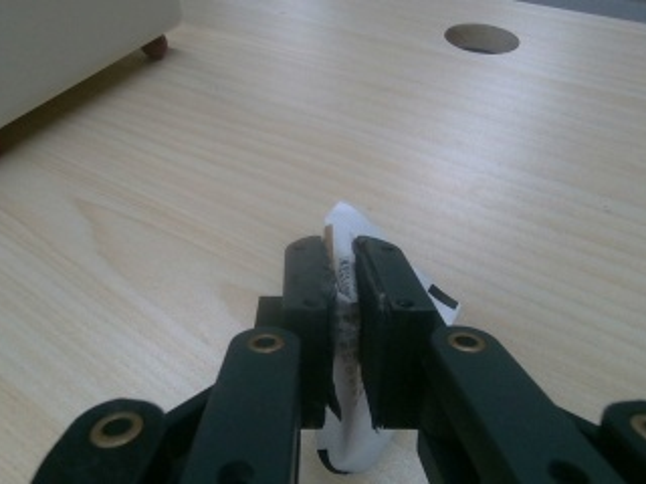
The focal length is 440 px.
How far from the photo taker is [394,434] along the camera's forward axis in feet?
0.351

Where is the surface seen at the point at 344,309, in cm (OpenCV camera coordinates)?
(0.4, 1.4, 9.3)

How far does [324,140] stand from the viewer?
0.222 metres

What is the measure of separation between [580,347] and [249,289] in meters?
0.114

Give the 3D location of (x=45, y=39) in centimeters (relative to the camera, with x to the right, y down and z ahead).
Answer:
(-12.9, -9.5, 19.6)

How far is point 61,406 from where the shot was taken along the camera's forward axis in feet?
0.422

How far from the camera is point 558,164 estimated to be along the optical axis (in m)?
0.213

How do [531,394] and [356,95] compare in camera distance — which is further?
[356,95]

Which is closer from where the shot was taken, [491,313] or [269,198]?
[491,313]

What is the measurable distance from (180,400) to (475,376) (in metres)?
0.099

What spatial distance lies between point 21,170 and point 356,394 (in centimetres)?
19.6

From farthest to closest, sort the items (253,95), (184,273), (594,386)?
(253,95) > (184,273) > (594,386)

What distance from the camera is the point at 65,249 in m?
0.169

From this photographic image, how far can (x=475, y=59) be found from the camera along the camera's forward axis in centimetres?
28.2

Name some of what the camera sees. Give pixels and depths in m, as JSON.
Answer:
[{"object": "box", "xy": [21, 51], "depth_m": 0.188}]

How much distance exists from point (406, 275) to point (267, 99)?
0.186m

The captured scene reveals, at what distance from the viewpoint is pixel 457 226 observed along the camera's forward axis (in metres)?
0.184

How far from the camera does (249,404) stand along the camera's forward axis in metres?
0.056
